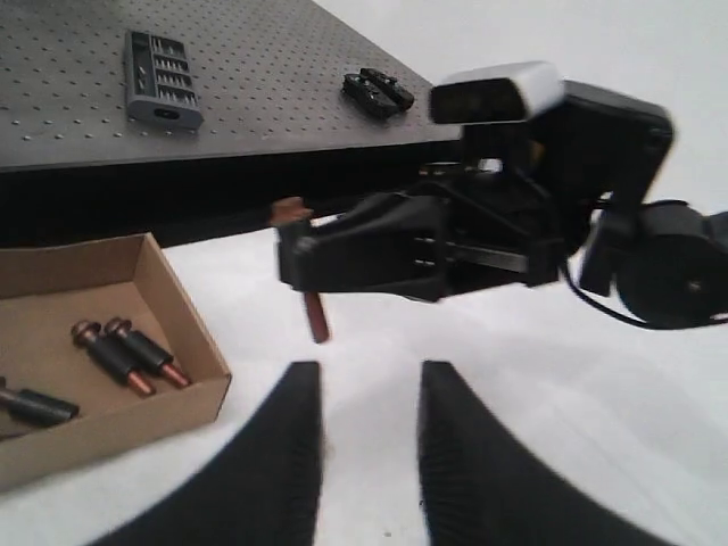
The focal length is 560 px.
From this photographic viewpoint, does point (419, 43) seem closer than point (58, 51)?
No

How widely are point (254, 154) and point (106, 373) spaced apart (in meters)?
0.28

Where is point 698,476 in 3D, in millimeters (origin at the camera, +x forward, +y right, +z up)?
(527, 311, -212)

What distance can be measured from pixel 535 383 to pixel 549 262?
29.2cm

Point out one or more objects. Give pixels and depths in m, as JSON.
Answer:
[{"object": "bit case", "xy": [162, 77], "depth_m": 0.595}]

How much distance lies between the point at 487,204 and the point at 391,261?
0.06m

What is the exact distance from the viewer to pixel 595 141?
0.29 metres

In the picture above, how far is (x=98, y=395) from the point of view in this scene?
0.37 m

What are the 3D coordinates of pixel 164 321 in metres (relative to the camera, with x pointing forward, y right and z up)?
(0.428, -0.152, -0.055)

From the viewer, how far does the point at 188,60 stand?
65.5 centimetres

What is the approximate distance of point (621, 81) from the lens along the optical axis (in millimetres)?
785

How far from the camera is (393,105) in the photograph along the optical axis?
0.79m

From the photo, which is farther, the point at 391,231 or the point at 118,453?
the point at 118,453

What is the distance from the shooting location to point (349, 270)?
0.27m

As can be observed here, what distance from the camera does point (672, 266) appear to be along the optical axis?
30.5 cm

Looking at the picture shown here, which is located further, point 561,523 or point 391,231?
point 391,231

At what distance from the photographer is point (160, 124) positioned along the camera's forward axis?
56.4cm

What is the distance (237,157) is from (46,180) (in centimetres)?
17.8
